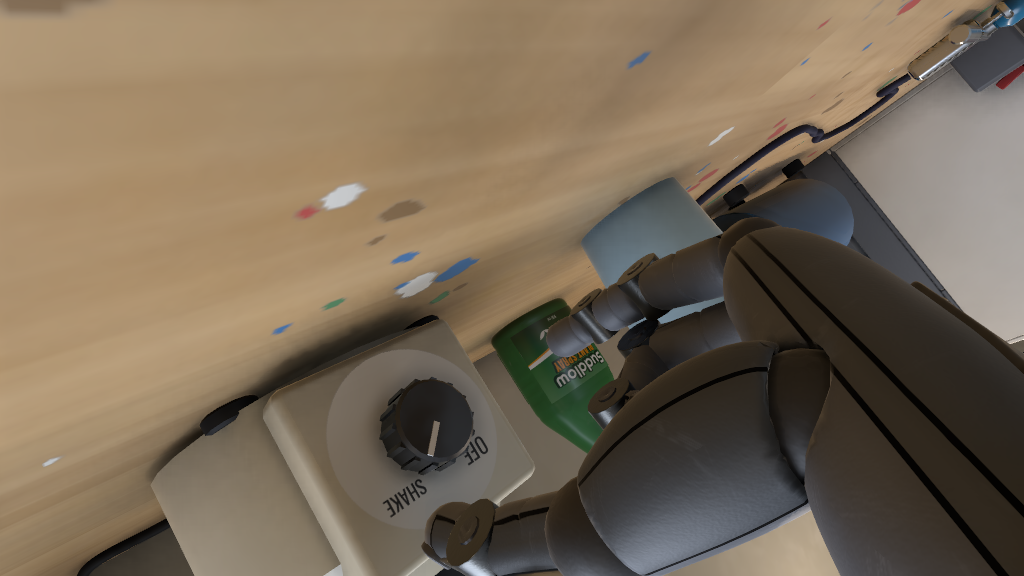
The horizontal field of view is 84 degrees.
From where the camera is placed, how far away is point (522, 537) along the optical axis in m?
0.102

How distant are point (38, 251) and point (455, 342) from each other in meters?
0.167

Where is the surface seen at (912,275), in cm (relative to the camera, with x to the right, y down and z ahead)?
(54.6, -1.7, 77.2)

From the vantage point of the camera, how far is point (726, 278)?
105 millimetres

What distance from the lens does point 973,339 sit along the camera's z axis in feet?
0.223

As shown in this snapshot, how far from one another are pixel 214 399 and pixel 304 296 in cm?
6.7

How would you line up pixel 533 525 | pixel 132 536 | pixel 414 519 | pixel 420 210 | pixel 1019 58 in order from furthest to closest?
pixel 1019 58, pixel 132 536, pixel 414 519, pixel 420 210, pixel 533 525

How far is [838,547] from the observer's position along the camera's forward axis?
0.204 feet

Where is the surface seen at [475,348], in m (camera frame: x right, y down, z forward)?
(-0.032, 0.052, 0.492)

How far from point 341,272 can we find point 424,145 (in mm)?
54

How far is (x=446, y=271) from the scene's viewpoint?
0.717 ft

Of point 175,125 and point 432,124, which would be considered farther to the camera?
point 432,124

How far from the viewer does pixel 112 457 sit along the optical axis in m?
0.186

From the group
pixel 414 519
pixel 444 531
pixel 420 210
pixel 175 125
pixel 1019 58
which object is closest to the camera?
pixel 175 125

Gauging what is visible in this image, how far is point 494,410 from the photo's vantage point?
0.235 meters

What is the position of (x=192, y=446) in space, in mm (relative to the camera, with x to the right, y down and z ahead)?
(-117, 58, 208)

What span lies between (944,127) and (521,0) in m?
0.820

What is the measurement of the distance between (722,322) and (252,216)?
103 millimetres

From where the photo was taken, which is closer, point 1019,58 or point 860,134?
point 1019,58

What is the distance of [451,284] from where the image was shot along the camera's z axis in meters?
0.242

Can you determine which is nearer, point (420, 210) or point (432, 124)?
point (432, 124)

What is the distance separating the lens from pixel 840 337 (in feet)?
0.242

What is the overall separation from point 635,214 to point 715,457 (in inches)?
9.29
